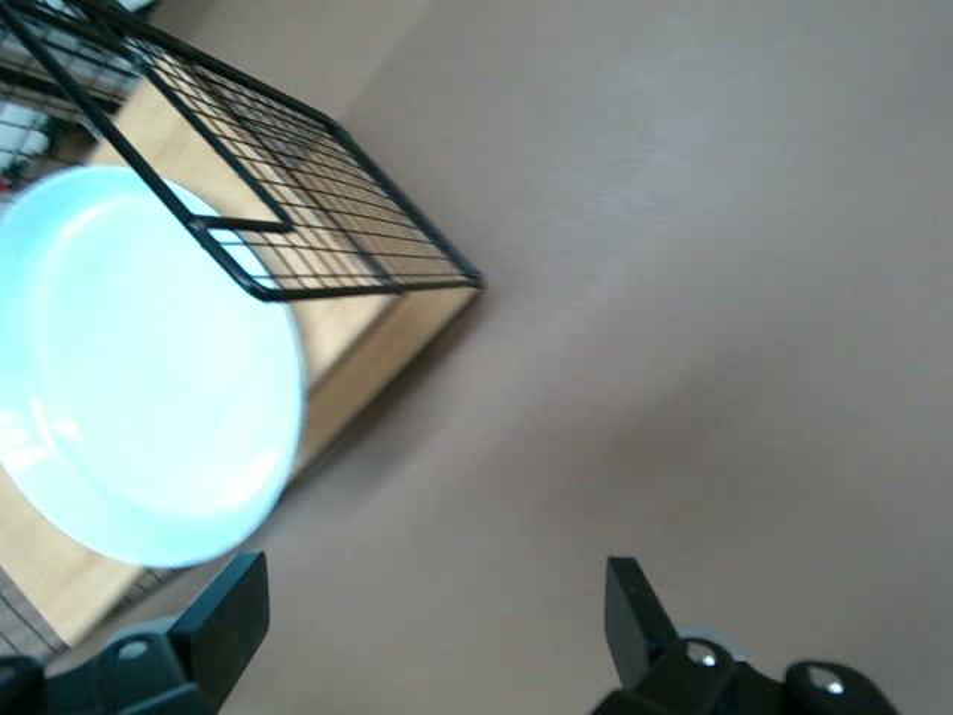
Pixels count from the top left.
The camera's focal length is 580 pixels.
how much the gripper must go left-right, up-down and front-back for touching the plate at pixel (154, 380)? (Unit: mm) Left 151 mm; up 35 mm; forward 128 mm.
